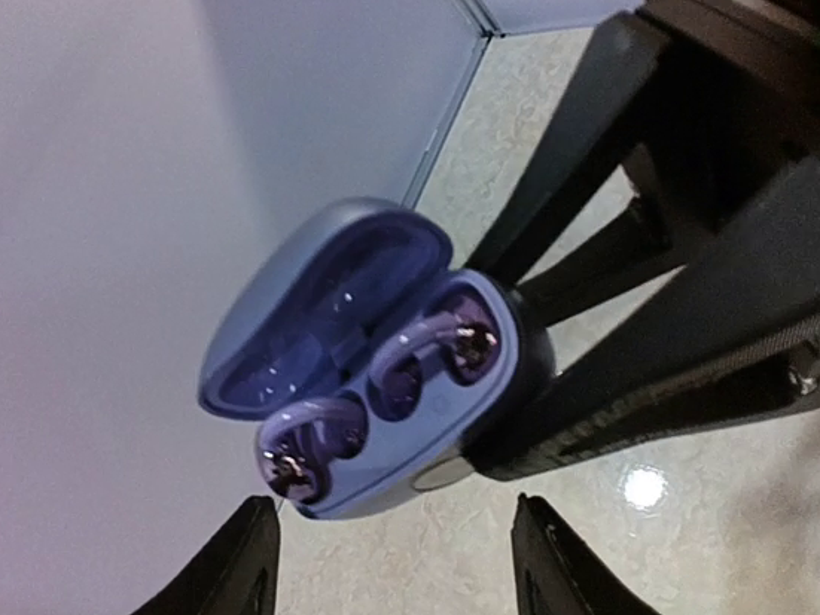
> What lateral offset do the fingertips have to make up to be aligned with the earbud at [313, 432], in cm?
Left 1.5 cm.
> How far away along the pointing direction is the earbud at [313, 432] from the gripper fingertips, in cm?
0.7 cm.
